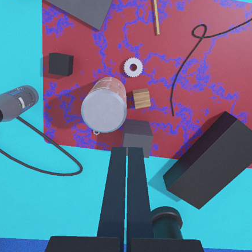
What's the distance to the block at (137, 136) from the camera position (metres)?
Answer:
0.347 m
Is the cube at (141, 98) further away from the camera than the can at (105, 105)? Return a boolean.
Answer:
true
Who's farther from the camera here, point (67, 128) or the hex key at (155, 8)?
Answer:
point (67, 128)
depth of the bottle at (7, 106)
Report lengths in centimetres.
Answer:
29.8 cm
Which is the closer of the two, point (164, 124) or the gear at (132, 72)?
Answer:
the gear at (132, 72)
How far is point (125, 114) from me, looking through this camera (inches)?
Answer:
11.1 in
